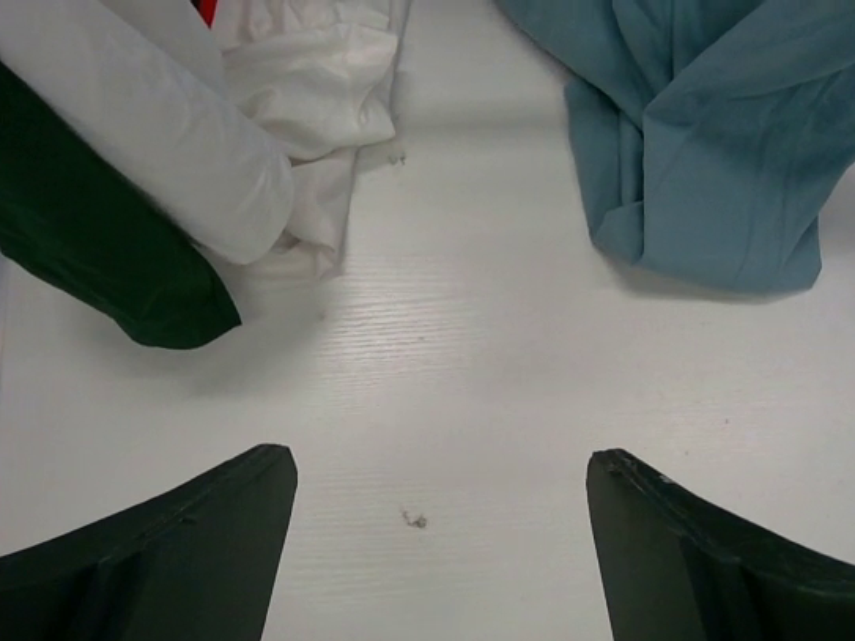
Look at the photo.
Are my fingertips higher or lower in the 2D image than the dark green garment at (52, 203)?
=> lower
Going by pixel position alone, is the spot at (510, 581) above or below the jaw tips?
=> below
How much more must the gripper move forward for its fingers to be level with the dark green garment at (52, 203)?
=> approx. 15.2 cm
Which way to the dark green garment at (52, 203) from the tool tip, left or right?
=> left
